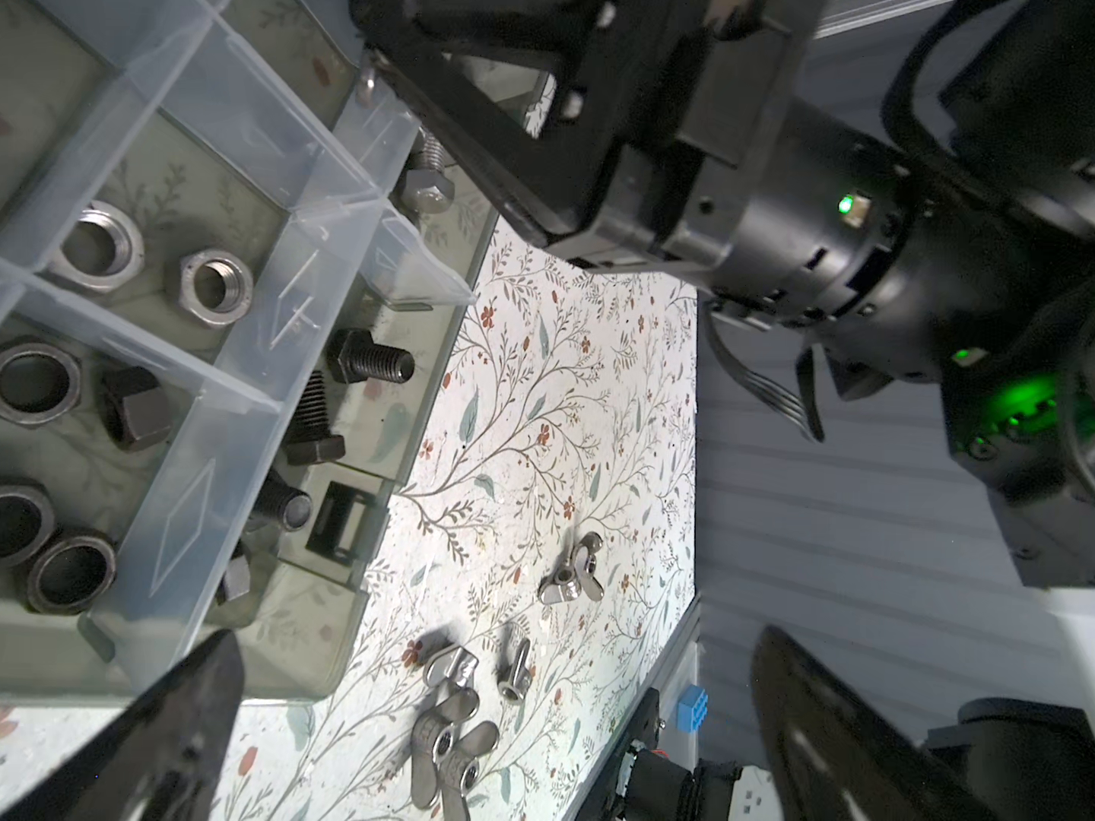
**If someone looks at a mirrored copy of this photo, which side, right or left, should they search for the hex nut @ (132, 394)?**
right

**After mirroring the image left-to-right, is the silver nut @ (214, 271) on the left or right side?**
right

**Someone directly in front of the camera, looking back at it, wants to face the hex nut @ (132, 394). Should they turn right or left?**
right

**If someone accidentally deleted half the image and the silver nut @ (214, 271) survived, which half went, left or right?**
right

